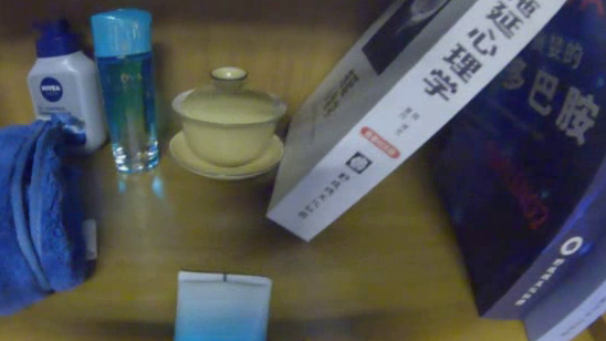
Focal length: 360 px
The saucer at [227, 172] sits 0.24m from the camera.
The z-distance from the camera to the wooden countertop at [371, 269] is 0.20m.
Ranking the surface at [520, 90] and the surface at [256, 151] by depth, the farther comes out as the surface at [256, 151].
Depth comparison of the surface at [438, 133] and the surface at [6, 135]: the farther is the surface at [438, 133].
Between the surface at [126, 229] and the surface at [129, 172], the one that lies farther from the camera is the surface at [129, 172].
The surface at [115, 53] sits 0.19m from the camera.
